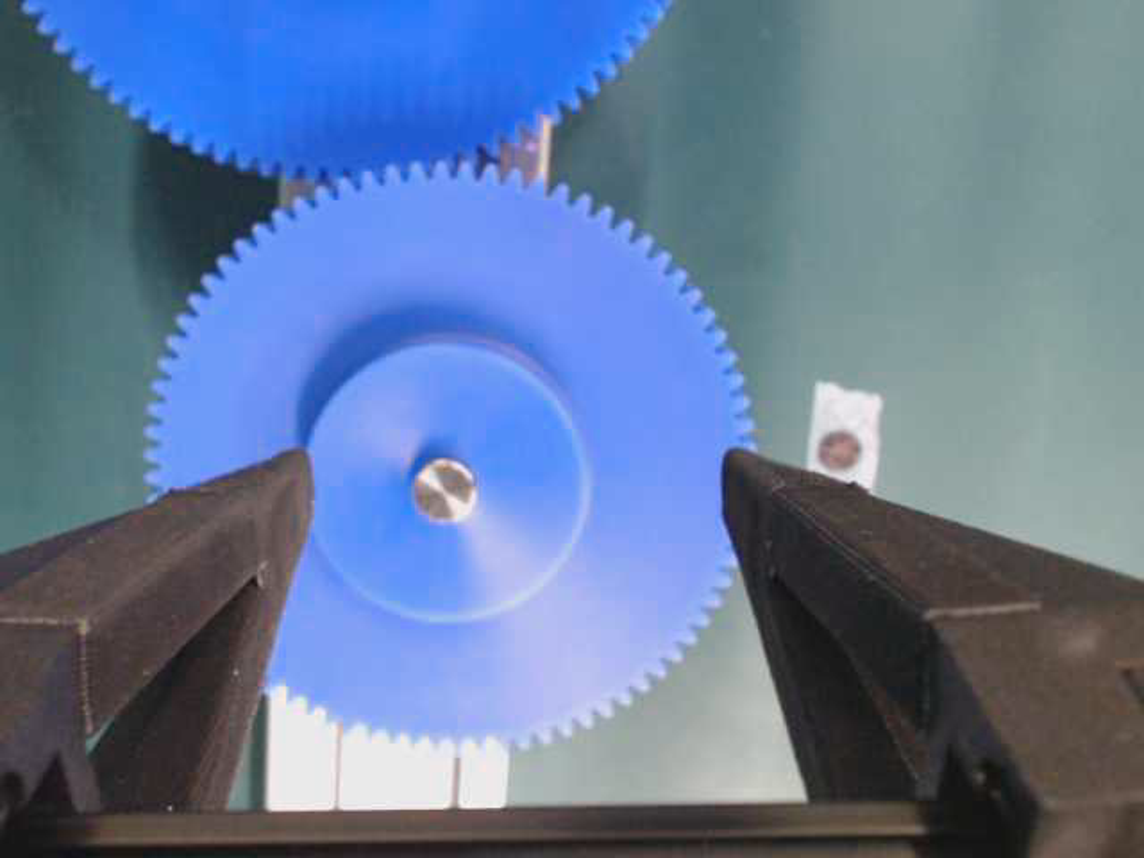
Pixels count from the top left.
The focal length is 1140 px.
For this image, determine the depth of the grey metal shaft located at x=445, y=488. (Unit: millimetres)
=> approximately 190 millimetres
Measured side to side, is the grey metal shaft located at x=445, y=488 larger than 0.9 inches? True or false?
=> false
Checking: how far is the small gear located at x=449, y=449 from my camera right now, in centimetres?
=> approximately 19.1 centimetres
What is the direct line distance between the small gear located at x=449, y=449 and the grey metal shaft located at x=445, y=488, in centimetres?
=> approximately 0.7 centimetres
